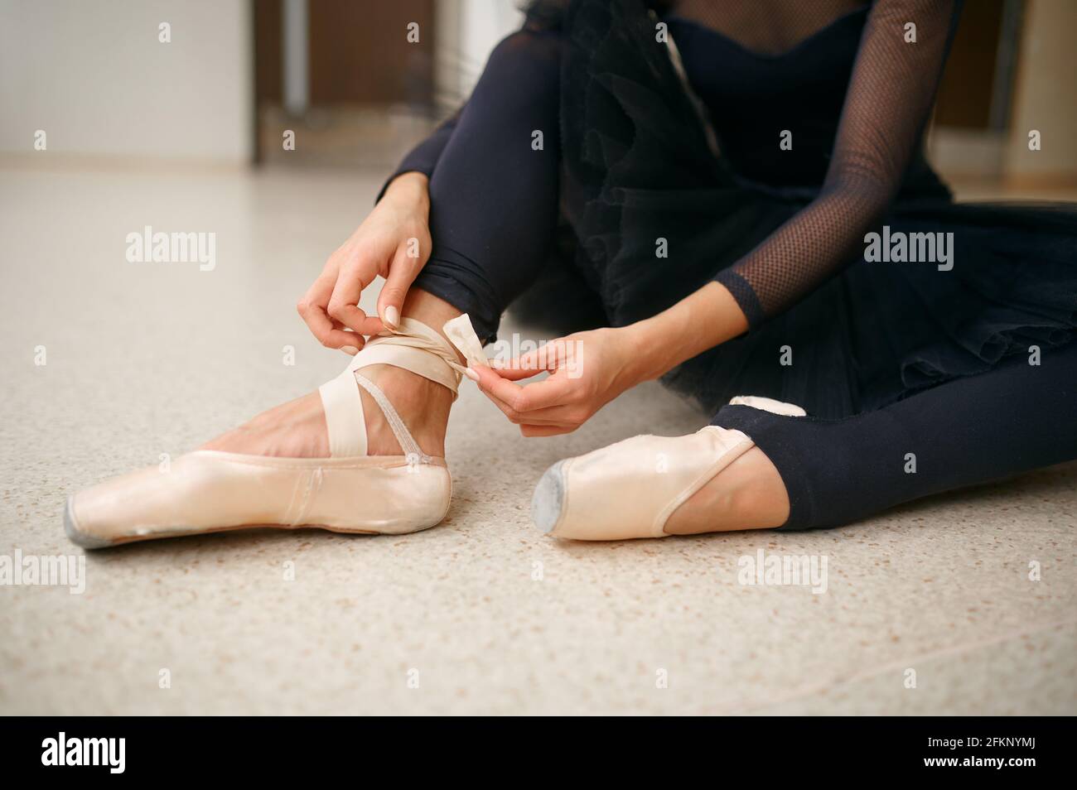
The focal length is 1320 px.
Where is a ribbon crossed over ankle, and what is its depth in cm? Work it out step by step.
Pixel: (397, 354)
Edges: (327, 430), (470, 322)
Size in pixels = √((470 − 327)² + (430 − 322)²) = 179 px
Real size ≈ 11.1 cm
Distance from the camera = focal length × real size ÷ size in pixels = 1320 × 11.1 ÷ 179 = 81.9 cm
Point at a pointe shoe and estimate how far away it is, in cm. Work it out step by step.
Pixel: (297, 479)
Edges: (74, 541), (484, 359)
Size in pixels = √((484 − 74)² + (541 − 359)²) = 449 px
Real size ≈ 26.9 cm
Distance from the camera = focal length × real size ÷ size in pixels = 1320 × 26.9 ÷ 449 = 79.1 cm
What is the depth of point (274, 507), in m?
0.78
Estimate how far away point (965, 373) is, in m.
0.86
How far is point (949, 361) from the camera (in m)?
0.88
